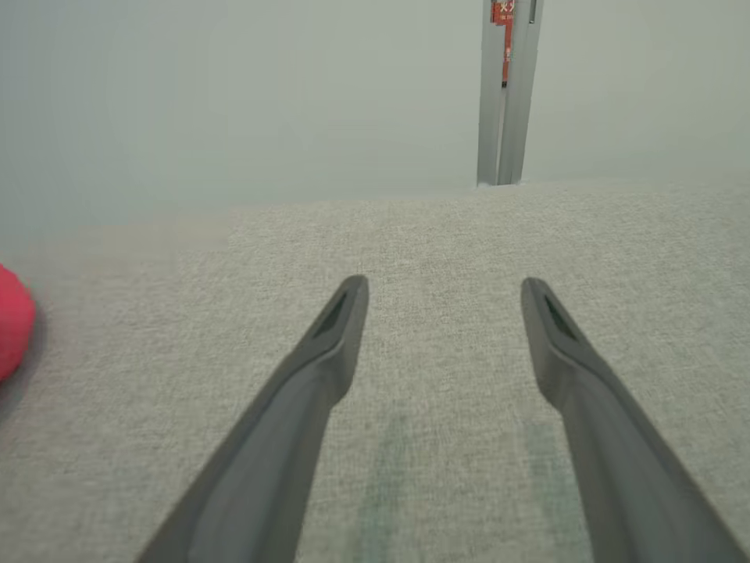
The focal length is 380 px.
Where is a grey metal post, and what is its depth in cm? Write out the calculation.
Pixel: (506, 95)
Edge pixels: (480, 90), (532, 94)
Span in the image = sqrt((532 - 480)^2 + (94 - 90)^2) = 52 px
True span: about 7.8 cm
Depth = focal length * true span / span in the image = 380 * 7.8 / 52 = 57.0 cm
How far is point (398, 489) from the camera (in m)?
0.117
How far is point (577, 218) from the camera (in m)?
0.256
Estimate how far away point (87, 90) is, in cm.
48.1
